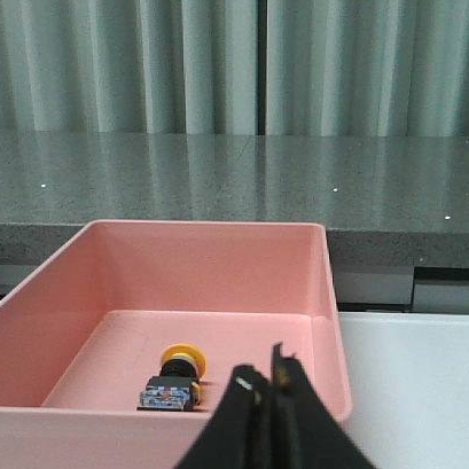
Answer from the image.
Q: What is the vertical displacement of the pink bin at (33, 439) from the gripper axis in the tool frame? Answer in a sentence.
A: In the gripper's own frame, the pink bin's up/down displacement from the approach line is 12.3 centimeters down.
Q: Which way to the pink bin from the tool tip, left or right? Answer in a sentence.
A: The side of the gripper that the pink bin is on is the left.
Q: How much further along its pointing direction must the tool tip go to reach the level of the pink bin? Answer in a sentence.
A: Looking down the gripper's axis, the fingertips are behind the pink bin by 14.2 centimeters.
